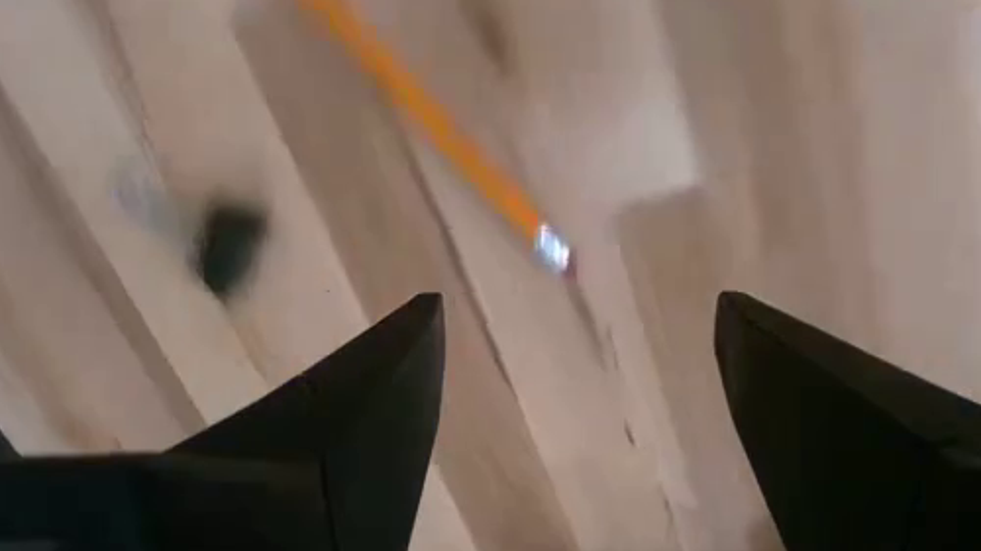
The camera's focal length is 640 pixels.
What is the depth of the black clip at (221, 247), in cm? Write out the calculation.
True size ≈ 2.1 cm
Opposite edges: (199, 240), (253, 258)
Size in pixels = √((253 − 199)² + (258 − 240)²) = 57 px
Depth = focal length × true size / size in pixels = 640 × 2.1 / 57 = 23.6 cm
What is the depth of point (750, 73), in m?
0.196
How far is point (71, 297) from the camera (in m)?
0.243
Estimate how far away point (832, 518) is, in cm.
7.3
